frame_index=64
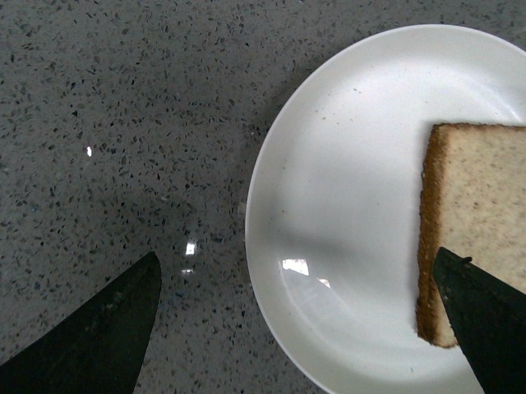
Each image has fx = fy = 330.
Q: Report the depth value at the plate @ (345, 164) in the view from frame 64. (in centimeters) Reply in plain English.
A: About 16.2 centimeters from the camera.
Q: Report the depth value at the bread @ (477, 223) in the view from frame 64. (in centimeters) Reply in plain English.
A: About 15.7 centimeters.
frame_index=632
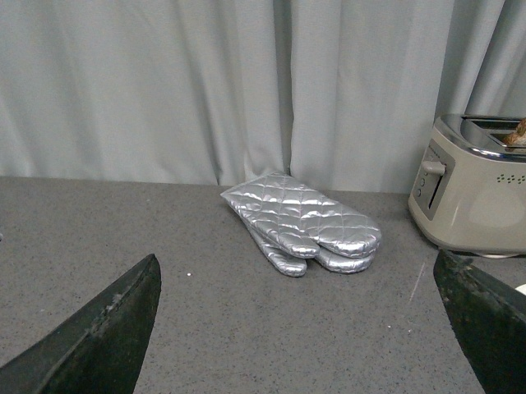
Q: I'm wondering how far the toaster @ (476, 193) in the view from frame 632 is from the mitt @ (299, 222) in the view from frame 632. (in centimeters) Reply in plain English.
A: Straight line: 26.6 centimeters.
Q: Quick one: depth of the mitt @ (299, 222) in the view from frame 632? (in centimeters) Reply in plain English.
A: It's 55.8 centimeters away.
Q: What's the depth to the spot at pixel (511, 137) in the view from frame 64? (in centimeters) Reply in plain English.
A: Somewhere near 15.9 centimeters.
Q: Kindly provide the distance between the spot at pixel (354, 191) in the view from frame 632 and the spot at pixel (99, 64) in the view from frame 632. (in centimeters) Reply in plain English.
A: Somewhere around 55.8 centimeters.
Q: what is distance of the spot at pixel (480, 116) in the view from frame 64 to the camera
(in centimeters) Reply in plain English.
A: Roughly 17.1 centimeters.
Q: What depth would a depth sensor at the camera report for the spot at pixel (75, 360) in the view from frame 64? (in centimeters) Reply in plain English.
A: Maybe 6.2 centimeters.
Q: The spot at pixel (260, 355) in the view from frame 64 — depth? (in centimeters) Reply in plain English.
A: Maybe 15.8 centimeters.
